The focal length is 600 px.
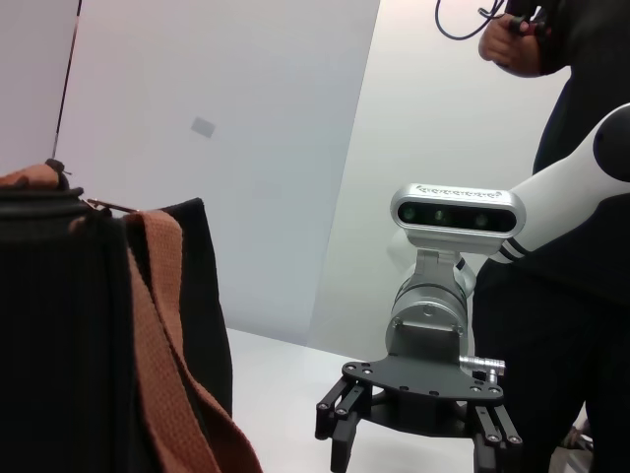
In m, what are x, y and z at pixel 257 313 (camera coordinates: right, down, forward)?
(-0.073, 0.107, 0.854)

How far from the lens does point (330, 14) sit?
809 millimetres

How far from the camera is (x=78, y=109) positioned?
84.3cm

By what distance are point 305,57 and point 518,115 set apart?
3.663 feet

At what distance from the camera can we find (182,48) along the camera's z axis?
2.704ft

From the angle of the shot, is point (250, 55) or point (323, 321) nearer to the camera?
point (250, 55)

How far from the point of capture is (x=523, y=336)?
894mm

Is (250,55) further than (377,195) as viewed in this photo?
No

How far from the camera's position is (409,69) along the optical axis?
1750 mm

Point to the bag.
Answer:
(59, 345)

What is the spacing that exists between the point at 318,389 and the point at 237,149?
1.152 ft

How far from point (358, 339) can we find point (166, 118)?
117.2cm

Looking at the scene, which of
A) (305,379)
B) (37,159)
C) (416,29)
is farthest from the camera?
(416,29)

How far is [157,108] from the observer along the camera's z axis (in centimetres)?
83.4

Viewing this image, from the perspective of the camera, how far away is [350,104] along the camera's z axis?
0.819 meters

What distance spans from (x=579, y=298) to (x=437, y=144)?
38.72 inches

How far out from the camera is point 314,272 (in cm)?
84.5

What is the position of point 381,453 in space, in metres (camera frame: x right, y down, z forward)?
(0.065, 0.193, 0.542)
